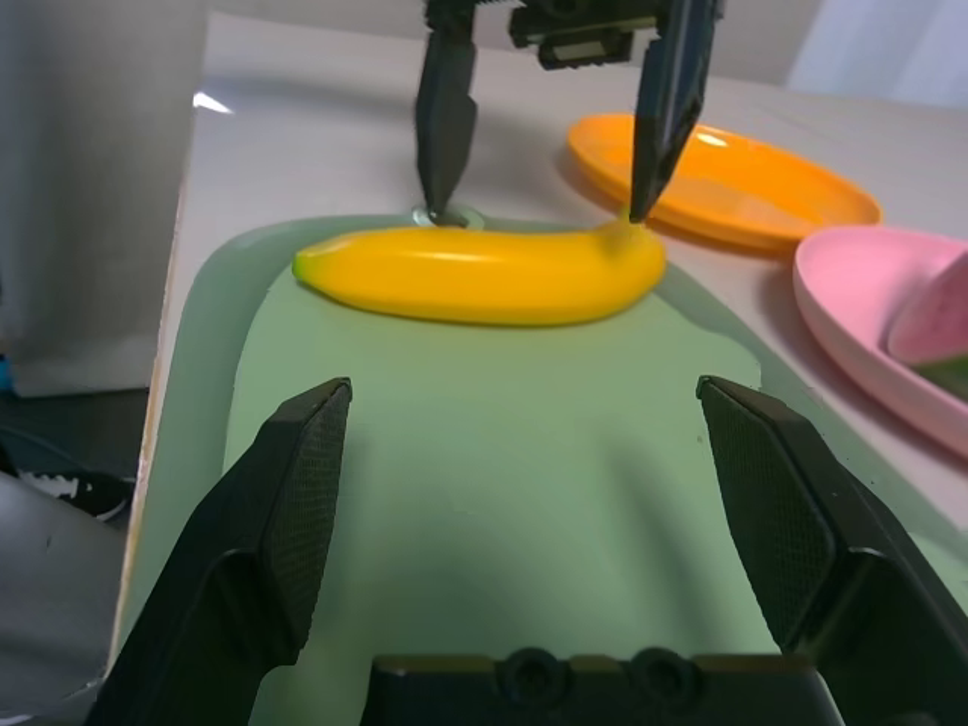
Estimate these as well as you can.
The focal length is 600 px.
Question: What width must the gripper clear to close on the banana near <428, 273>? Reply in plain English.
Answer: Measured across, the banana near <428, 273> comes to 1.3 in.

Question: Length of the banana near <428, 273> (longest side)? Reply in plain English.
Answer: The estimated length of the banana near <428, 273> is 5.5 in.

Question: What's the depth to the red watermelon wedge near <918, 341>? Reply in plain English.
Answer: From the lens, the red watermelon wedge near <918, 341> is about 8.7 in away.

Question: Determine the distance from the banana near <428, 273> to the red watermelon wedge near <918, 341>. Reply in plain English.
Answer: The real-world distance between the banana near <428, 273> and the red watermelon wedge near <918, 341> is approximately 7.2 in.

